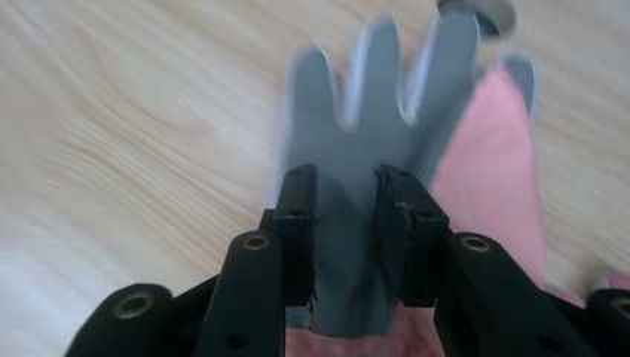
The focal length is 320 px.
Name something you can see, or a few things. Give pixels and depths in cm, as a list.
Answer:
- grey-and-pink glove (369, 168): 11.7 cm

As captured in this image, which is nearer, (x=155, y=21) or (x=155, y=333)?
(x=155, y=333)

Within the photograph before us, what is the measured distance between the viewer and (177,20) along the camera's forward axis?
182mm

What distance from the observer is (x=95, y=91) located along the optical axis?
163mm

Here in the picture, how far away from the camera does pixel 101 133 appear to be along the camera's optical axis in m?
0.155

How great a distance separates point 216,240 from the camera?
140mm

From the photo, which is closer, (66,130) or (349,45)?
(66,130)

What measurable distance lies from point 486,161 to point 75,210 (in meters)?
0.175

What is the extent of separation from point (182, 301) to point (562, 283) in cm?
15.8

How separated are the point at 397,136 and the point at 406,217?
0.178 ft

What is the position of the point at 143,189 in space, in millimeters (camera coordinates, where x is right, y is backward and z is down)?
(-77, -146, 5)

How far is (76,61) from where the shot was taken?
0.552 ft

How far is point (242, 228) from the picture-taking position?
0.142 metres

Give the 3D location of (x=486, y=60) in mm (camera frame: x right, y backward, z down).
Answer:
(99, -185, -68)

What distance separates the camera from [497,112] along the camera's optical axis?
13.0 cm

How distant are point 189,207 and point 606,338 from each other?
139 mm

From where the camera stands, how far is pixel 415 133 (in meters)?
0.125
